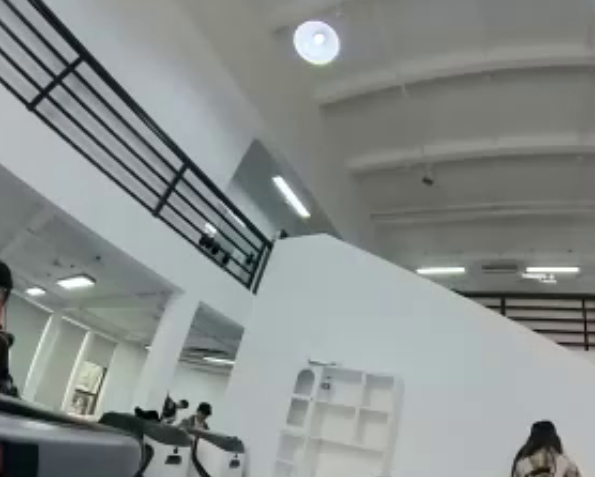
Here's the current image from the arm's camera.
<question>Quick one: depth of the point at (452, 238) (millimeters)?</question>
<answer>approx. 6505mm</answer>
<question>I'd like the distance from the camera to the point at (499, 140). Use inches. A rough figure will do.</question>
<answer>approx. 186in</answer>
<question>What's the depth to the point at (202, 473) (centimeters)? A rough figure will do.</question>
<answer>approx. 230cm</answer>
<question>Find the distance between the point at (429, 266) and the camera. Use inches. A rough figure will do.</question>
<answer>approx. 286in</answer>
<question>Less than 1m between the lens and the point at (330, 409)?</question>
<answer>no</answer>
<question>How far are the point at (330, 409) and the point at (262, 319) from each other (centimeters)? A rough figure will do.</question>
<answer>approx. 148cm</answer>
